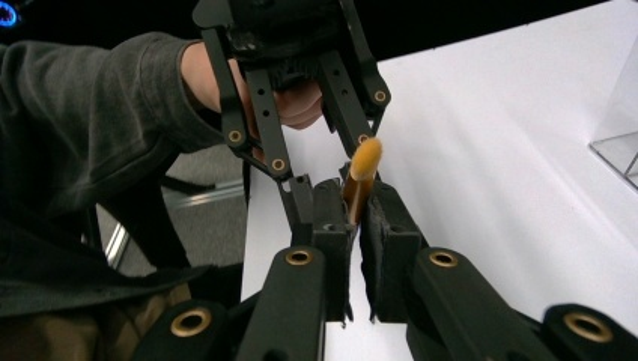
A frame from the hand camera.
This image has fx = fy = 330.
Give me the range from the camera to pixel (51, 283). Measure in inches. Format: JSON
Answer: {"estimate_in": 13.0}
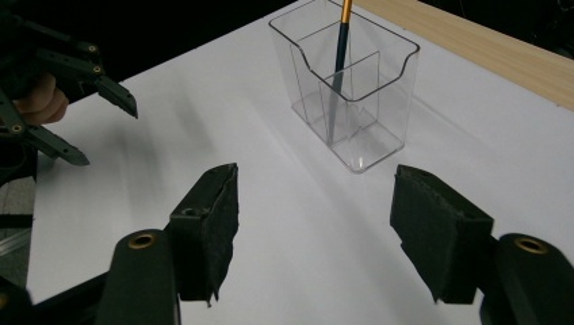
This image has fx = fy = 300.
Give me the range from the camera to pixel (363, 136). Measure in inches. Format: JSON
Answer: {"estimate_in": 9.3}
